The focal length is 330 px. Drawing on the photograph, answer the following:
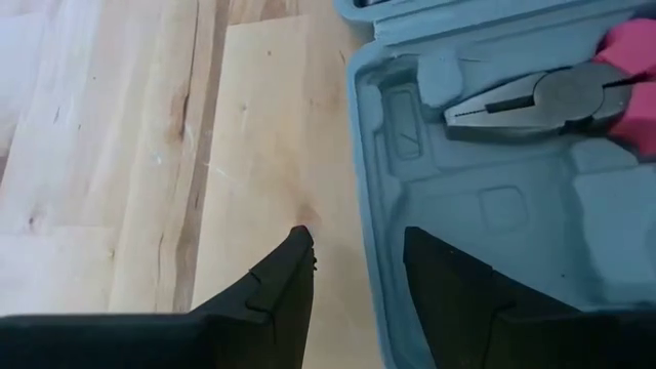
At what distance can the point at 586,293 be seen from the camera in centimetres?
10.8

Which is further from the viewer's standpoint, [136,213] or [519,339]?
[136,213]

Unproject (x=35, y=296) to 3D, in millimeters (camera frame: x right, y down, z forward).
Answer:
(-147, 54, 164)

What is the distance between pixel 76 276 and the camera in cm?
16.1

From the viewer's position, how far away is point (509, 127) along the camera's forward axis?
0.112 meters

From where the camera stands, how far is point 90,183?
6.79 inches

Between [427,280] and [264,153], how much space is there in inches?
3.80

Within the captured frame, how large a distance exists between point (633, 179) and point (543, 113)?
3.5 cm

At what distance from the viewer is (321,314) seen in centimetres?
13.1

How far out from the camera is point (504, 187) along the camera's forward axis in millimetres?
116

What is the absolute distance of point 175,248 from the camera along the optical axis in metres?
0.153

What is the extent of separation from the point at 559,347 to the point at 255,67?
16.2cm

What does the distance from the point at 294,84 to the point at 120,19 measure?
0.412 feet

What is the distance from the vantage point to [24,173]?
185mm

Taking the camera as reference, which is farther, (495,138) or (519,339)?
(495,138)

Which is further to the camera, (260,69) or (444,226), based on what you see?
(260,69)

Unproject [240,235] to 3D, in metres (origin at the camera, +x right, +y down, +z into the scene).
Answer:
(-0.040, 0.021, 0.147)

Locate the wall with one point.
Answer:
(371,205)
